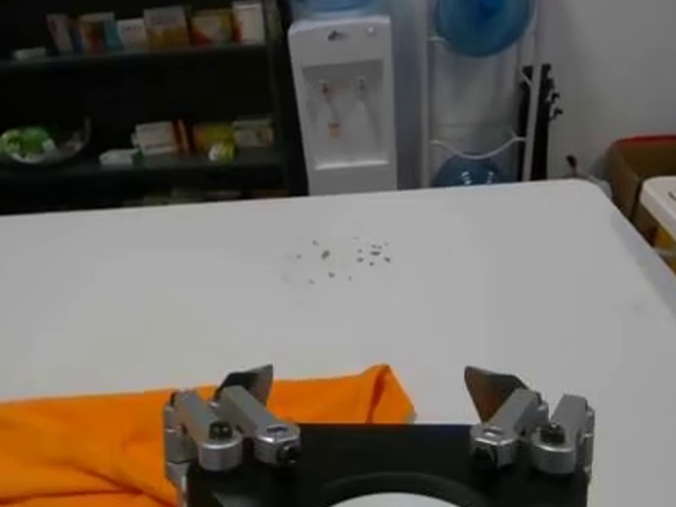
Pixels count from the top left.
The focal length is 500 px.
> Is the point at (x=9, y=273) at a shallower depth than the point at (x=187, y=121)? (Y/N)
Y
> depth of the point at (x=534, y=356)
Give it in centimetres. Just the number.
39.5
> Need depth of the point at (x=425, y=328) from the camera. Give it in centimetres. Just the number.
43.6
> I want to know how far the point at (x=94, y=129) is from the camera. Give it in centimetres. Just the number.
203.4
> how far apart the point at (x=14, y=230) and the point at (x=534, y=356)
Give it in centimetres. Just the number.
67.3
> Depth-wise, the point at (x=14, y=230) or the point at (x=86, y=2): which comes first?
point at (x=14, y=230)
